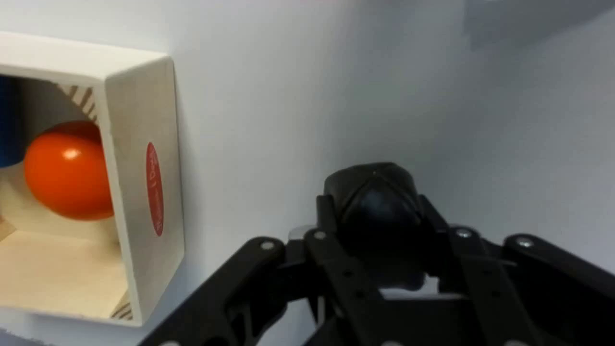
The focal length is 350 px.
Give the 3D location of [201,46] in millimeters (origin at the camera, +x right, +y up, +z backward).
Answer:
(-56, 65, -181)

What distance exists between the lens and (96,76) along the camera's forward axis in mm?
129

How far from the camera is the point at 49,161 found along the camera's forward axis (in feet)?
0.536

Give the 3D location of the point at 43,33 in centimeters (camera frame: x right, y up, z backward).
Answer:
(-13.9, 7.3, -18.3)

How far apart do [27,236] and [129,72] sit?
0.169 meters

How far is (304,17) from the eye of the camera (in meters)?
0.171

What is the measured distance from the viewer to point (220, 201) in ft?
0.736

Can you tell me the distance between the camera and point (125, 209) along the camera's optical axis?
15.6cm

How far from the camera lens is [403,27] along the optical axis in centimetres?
17.0

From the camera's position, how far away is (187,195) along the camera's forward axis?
22.3 cm

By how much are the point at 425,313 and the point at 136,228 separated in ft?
0.448

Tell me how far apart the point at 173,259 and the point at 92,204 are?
6.6 centimetres

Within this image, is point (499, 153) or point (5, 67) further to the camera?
point (499, 153)

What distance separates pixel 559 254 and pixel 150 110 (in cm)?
17.3

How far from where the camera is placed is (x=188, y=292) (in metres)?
0.264

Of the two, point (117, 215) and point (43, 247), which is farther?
point (43, 247)

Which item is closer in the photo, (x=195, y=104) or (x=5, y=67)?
(x=5, y=67)
